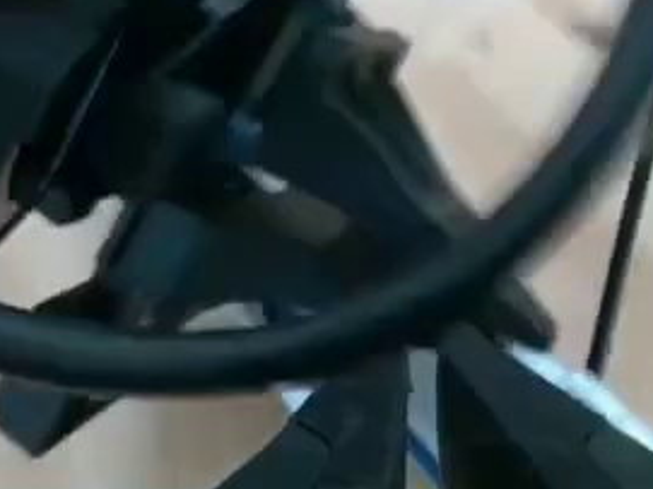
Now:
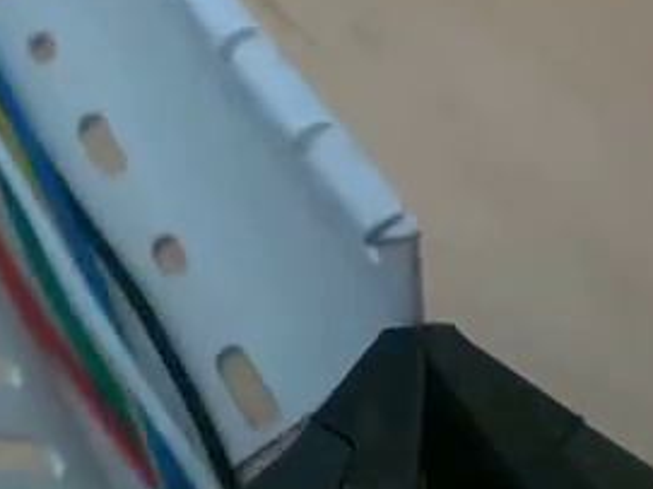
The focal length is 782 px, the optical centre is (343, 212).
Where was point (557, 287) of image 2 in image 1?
out of view
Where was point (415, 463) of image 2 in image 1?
on the gripper
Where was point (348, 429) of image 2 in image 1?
on the gripper
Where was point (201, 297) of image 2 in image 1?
out of view
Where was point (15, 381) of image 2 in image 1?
out of view
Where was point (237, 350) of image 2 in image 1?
out of view
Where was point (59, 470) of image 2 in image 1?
out of view
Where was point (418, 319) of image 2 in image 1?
on the gripper
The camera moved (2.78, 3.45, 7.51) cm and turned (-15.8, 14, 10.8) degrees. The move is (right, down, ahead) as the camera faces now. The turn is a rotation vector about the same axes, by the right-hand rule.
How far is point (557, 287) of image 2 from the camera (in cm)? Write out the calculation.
Same point in image 1: out of view, so can't triangulate
Depth by eye ≈ 10.9 cm
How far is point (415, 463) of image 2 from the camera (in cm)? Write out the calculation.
Same point in image 1: it moves with the camera, so can't triangulate
Depth by eye ≈ 6.6 cm
